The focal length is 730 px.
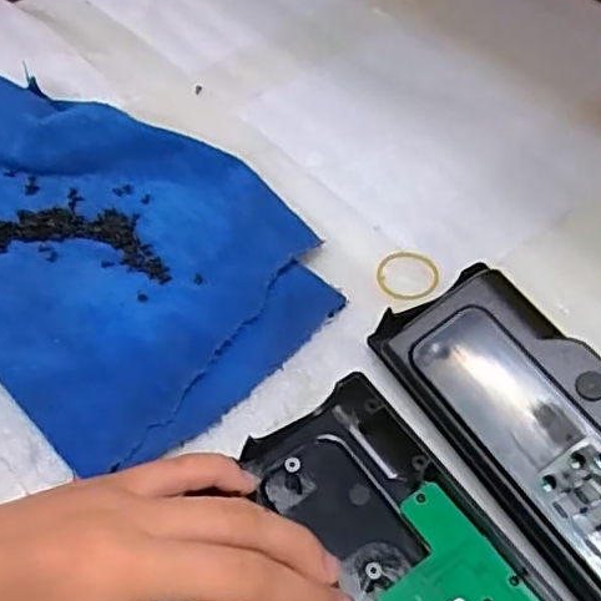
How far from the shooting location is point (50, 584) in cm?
21.3

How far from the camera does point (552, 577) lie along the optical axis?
270 millimetres

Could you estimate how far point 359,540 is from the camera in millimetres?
289

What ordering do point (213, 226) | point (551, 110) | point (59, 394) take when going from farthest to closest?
point (551, 110), point (213, 226), point (59, 394)

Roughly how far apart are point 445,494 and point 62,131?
0.265 m

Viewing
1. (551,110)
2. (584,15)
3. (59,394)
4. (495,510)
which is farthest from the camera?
(584,15)

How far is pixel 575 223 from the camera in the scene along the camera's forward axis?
15.26 inches

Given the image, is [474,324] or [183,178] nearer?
[474,324]

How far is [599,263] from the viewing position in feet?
1.223

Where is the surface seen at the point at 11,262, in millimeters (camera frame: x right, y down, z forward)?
(-142, -19, 361)

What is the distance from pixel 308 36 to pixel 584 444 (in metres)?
0.316

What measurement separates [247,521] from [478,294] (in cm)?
14.3

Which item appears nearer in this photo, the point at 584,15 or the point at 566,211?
the point at 566,211

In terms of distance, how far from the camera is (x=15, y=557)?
0.731 feet

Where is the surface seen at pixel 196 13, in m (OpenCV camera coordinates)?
(-0.069, -0.190, 0.487)

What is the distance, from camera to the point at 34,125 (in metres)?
0.386

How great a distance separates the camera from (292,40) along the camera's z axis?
0.476 meters

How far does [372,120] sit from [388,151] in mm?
25

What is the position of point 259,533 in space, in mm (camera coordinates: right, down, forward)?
(-14, 78, 243)

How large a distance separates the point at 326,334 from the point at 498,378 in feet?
0.278

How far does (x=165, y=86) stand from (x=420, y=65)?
0.511 feet

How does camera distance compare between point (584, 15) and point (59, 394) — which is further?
point (584, 15)

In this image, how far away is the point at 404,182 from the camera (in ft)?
1.317
